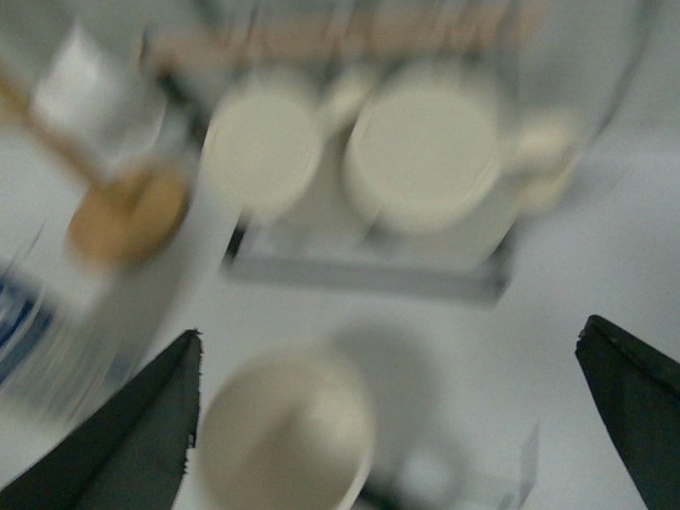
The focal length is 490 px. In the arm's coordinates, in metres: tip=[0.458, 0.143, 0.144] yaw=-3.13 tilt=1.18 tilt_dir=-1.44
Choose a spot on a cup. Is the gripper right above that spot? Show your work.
Cup: pixel (288, 428)
Spot straight below the gripper: (446, 490)
Offset right in the picture ~ -0.082 m
Offset up in the picture ~ 0.029 m
Picture right, in the arm's axes = (cos(yaw), sin(yaw)) = (cos(-3.13), sin(-3.13)) = (-1.000, -0.012)
Picture up, in the arm's axes = (-sin(yaw), cos(yaw)) = (0.012, -1.000)
Move = offset right * picture right + offset up * picture up = -0.082 * (-1.000, -0.012) + 0.029 * (0.012, -1.000) = (0.082, -0.028) m
Goal = tip + move = (0.458, 0.143) + (0.082, -0.028) = (0.540, 0.115) m
Distance to move = sqrt(0.082**2 + (-0.028)**2) = 0.087 m
Lined up (within 0.02 m)? 0.087 >= 0.02, so no
